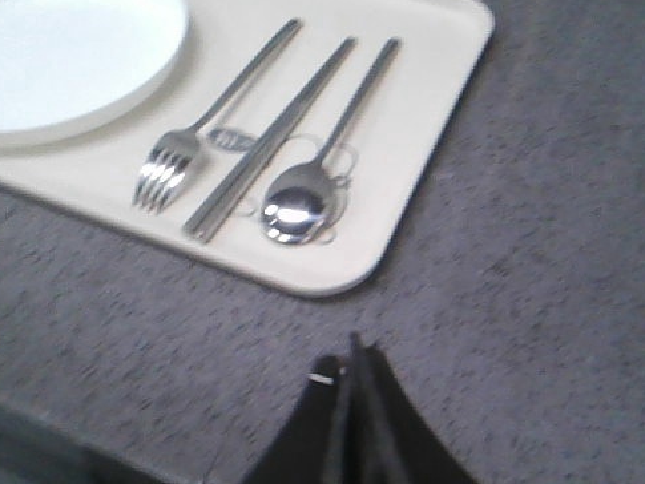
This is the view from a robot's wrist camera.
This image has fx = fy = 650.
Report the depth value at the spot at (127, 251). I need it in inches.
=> 13.3 inches.
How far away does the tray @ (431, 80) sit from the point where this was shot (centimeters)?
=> 42.0 centimeters.
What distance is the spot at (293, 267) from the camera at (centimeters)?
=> 33.0 centimeters.
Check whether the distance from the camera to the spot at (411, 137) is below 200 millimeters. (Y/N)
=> N.
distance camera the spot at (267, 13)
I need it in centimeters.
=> 46.4 centimeters.
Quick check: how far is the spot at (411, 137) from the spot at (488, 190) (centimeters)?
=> 5.7 centimeters.
